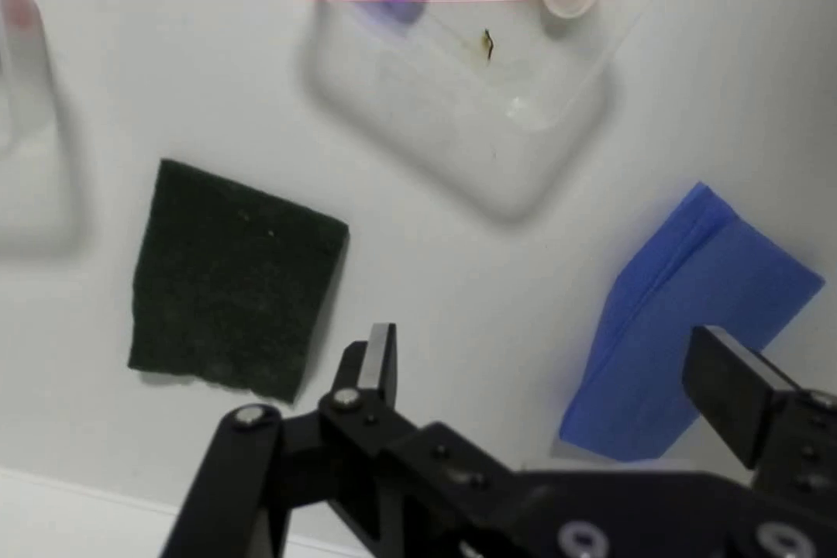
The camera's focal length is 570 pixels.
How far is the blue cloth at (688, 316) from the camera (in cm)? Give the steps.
Physical size ≈ 18.6 cm
Endpoints: (578, 445), (760, 233)
Size in pixels = √((760 - 578)² + (445 - 233)²) = 279 px
Distance from the camera = focal length · physical size / size in pixels = 570 · 18.6 / 279 = 38.0 cm
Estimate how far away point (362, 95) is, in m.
0.335
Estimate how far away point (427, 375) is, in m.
0.409
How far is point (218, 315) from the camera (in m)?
0.379
